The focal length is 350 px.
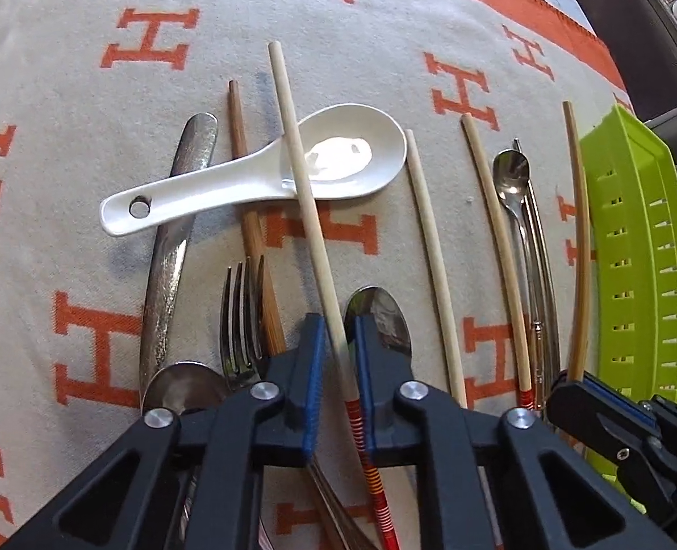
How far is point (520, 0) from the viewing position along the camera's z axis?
0.728 feet

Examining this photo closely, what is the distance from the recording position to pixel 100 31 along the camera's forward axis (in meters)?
0.115

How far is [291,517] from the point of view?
0.394 feet

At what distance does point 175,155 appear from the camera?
0.407 feet

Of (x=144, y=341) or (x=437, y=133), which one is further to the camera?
(x=437, y=133)

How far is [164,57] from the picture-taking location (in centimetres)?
12.5

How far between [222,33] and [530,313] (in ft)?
0.703

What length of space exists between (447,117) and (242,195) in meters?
0.117

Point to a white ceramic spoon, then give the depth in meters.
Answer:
[259, 178], 0.124 meters

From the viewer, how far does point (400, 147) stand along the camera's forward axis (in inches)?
5.56

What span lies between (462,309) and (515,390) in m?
0.058

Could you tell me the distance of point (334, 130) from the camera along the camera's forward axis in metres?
0.138

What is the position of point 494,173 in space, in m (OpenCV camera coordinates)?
(0.082, -0.051, 0.164)

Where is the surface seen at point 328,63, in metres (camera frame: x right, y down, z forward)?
(-0.005, -0.103, 0.149)

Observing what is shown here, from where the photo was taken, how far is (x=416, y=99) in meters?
0.161

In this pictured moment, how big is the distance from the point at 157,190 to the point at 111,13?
12.4 cm

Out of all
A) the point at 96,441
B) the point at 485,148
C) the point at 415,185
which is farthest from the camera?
the point at 485,148

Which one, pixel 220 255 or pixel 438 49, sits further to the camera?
pixel 438 49
